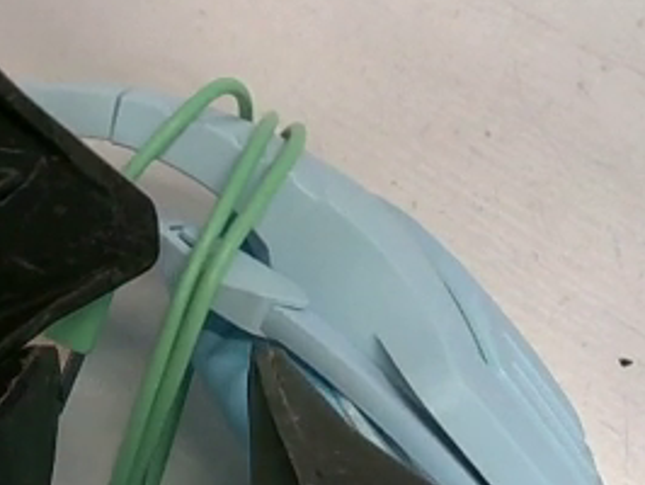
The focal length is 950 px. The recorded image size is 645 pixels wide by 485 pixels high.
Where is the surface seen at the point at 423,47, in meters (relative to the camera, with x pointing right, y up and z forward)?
(0.028, 0.056, 0.284)

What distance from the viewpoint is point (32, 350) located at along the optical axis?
13.8cm

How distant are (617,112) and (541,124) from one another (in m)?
0.022

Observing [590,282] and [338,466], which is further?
[590,282]

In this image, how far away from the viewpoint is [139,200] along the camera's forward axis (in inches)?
6.22

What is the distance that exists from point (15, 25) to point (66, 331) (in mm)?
141

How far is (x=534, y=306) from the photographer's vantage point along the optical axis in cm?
26.9

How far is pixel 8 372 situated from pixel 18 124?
0.035 metres

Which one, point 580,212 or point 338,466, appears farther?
point 580,212

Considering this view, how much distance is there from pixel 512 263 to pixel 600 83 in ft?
0.199

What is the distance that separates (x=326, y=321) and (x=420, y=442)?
0.027 metres

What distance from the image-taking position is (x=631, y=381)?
267 millimetres

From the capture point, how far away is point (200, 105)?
0.183m

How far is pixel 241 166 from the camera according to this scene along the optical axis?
0.176 meters

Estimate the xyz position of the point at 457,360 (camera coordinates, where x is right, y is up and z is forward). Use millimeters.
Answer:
(24, -21, 175)

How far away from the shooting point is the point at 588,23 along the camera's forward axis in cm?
29.2

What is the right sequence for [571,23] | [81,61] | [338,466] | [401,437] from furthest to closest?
[571,23] → [81,61] → [401,437] → [338,466]

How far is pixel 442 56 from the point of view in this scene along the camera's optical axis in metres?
0.284

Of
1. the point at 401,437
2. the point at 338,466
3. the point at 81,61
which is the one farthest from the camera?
the point at 81,61

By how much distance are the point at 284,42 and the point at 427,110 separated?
0.045 metres

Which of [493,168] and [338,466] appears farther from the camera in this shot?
[493,168]

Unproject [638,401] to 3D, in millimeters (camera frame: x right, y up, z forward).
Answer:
(83, -43, 266)

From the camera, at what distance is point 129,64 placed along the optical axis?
0.888ft
